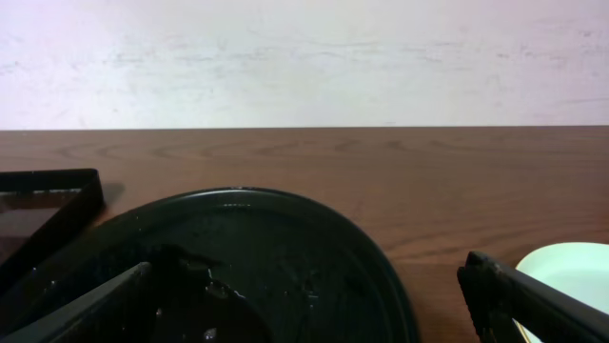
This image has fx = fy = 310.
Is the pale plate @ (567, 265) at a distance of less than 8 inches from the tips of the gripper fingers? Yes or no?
no
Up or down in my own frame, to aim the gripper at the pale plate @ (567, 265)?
down
